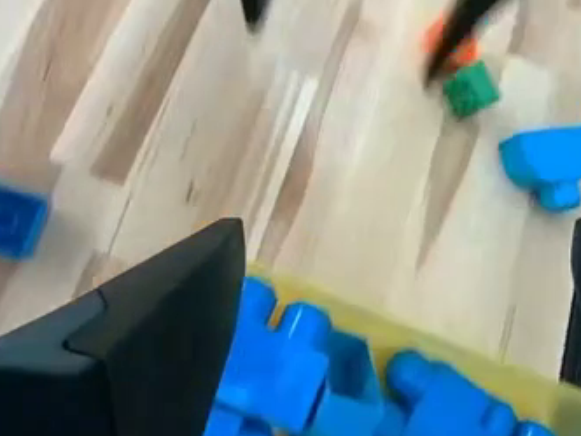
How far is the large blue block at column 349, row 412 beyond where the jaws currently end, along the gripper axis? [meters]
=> 0.126 meters
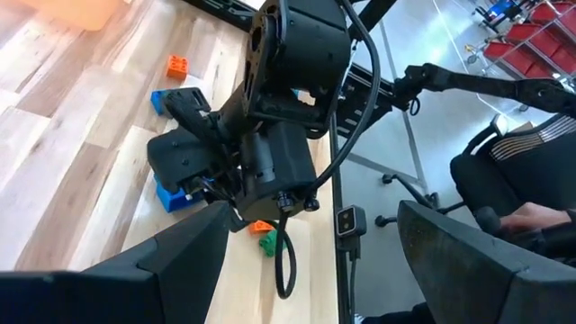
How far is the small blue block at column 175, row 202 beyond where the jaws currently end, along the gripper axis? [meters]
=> 0.243 meters
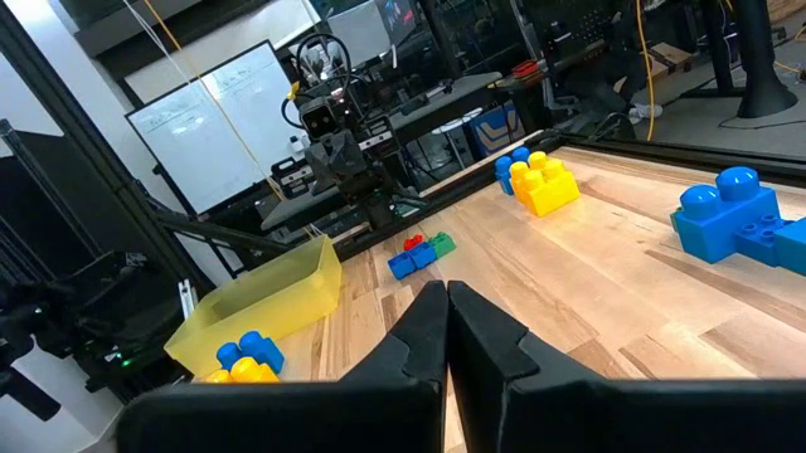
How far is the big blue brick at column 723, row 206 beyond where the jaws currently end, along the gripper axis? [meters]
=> 0.209 meters
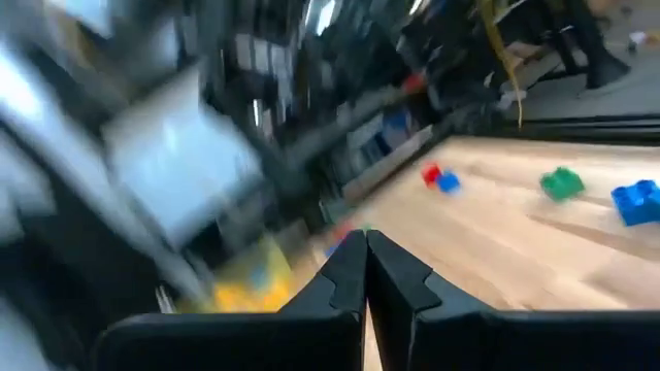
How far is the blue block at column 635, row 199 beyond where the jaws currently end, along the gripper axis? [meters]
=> 0.170 meters
